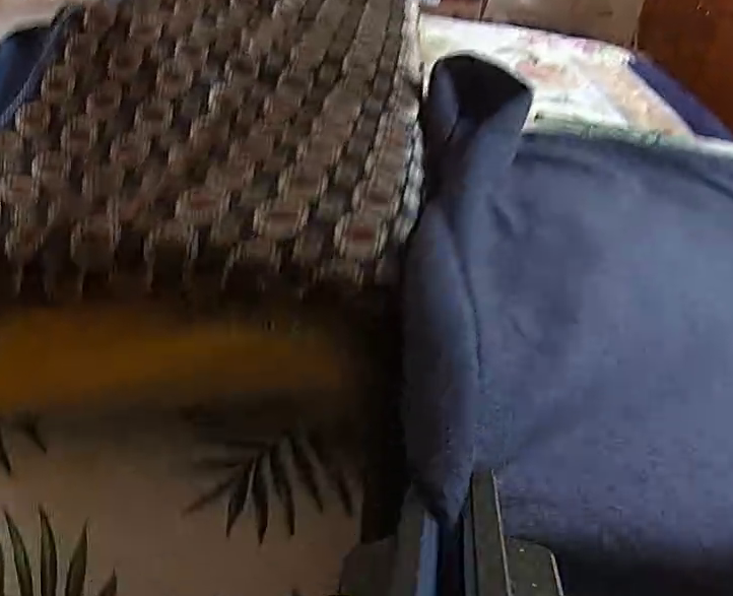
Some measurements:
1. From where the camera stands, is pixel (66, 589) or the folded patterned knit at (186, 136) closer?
For pixel (66, 589) versus the folded patterned knit at (186, 136), closer to the camera is pixel (66, 589).
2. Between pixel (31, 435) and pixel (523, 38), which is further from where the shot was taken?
When pixel (523, 38) and pixel (31, 435) are compared by camera distance, the farther is pixel (523, 38).
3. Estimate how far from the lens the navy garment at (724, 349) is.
Measured from the camera, the navy garment at (724, 349) is 19.8 cm away.
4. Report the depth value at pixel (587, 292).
From the lens, pixel (587, 292) is about 21.0 cm away.
